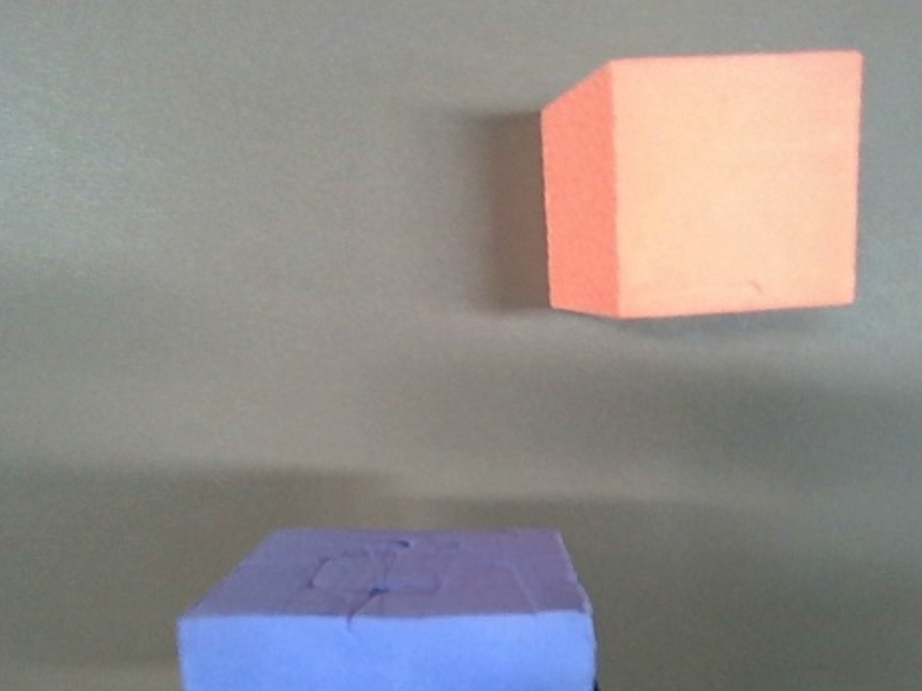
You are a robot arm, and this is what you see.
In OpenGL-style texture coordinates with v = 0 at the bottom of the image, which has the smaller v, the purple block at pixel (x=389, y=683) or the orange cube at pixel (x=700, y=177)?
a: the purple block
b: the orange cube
a: the purple block
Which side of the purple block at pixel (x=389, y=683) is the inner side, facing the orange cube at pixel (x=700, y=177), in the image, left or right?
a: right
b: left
a: right
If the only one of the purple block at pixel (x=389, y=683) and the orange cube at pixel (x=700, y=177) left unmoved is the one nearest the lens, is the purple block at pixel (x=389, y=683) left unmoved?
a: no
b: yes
b: yes
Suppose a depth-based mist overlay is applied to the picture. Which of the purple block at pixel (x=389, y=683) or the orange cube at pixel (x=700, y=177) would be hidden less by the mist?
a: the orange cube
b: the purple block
b: the purple block
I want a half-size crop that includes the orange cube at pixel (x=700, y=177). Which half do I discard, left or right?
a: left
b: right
a: left
